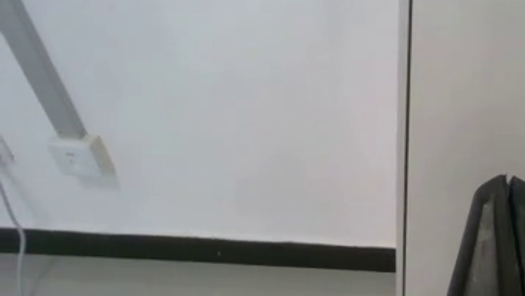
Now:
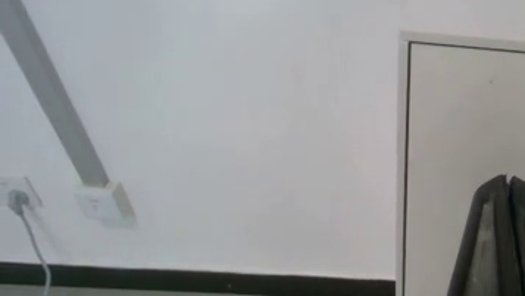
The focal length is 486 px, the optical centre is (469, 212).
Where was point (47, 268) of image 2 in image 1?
[22, 233]
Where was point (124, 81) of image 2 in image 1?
[98, 15]
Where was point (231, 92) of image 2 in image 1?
[217, 28]
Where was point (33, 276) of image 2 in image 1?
[7, 241]
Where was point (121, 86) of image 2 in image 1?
[95, 20]
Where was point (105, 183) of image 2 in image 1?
[81, 135]
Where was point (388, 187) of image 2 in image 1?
[389, 141]
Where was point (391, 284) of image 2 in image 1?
[392, 253]
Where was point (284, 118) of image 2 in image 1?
[275, 59]
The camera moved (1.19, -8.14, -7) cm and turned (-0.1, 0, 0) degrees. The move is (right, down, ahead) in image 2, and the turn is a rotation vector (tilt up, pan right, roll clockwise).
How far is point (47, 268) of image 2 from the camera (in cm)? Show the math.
Match in image 1: (22, 233)
Lens distortion: small
Without the rotation = (22, 233) rotated by (0.1, 0, 0) degrees = (22, 232)
Parallax in y = 232 - 268 = -36 px
Pixels from centre = 232 - 212 = 20 px
Depth = (focal length * move down - pixels from centre * move ahead) / parallax = (486 * (-8.14) - 20 * (-7)) / (-36) = (-3956.04 - (-140)) / (-36) = -3816.04 / (-36) = 106.0 cm
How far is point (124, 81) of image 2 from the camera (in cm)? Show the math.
Match in image 1: (98, 15)
Lens distortion: small
Without the rotation = (98, 15) rotated by (0.1, 0, 0) degrees = (98, 14)
Parallax in y = 14 - 81 = -67 px
Pixels from centre = 14 - 212 = -198 px
Depth = (focal length * move down - pixels from centre * move ahead) / parallax = (486 * (-8.14) - (-198) * (-7)) / (-67) = (-3956.04 - 1386) / (-67) = -5342.04 / (-67) = 79.7 cm
